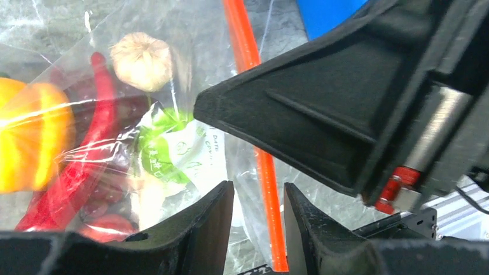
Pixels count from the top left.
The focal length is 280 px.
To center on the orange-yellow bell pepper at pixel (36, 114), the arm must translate left.
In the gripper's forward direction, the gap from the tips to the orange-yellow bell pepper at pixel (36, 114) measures 5.9 cm.
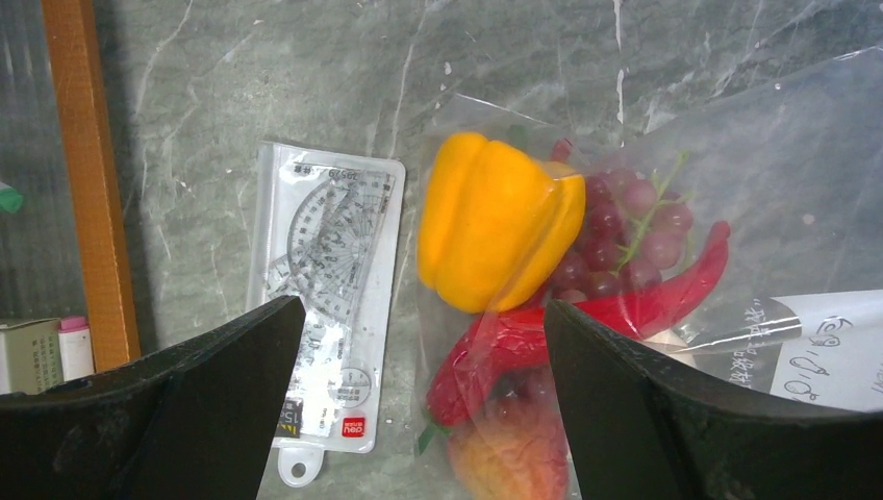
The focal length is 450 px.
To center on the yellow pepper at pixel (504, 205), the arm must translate right.
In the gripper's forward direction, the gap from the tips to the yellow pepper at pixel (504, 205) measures 5.3 cm.
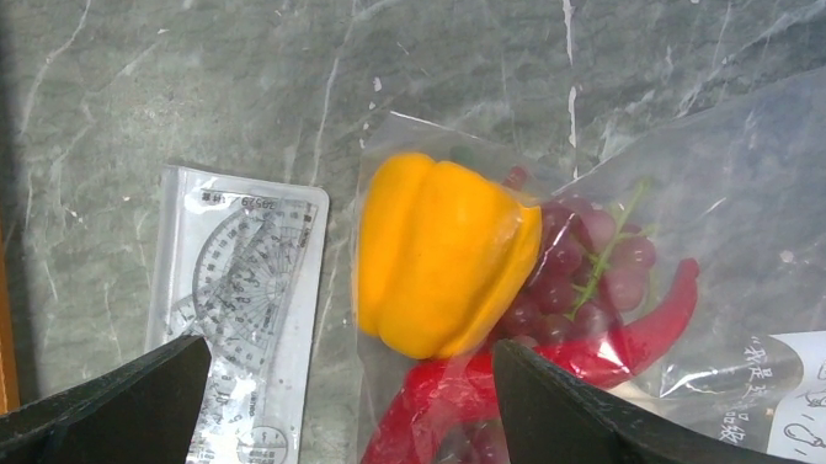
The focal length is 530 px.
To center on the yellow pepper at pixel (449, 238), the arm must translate right.
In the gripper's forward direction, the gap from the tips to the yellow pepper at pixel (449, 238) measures 5.7 cm.
